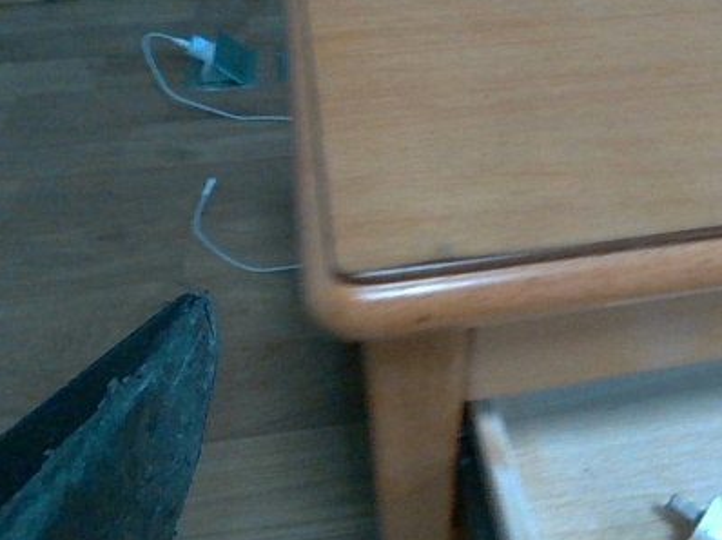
### Distance the end effector must still advance to come level with the wooden furniture leg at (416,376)?
0.127 m

### Left or right of the gripper: the wooden furniture leg?
Left

### Up or down, and how much, to bring the fingers in line with the wooden furniture leg in the wrist camera picture?
0.137 m down

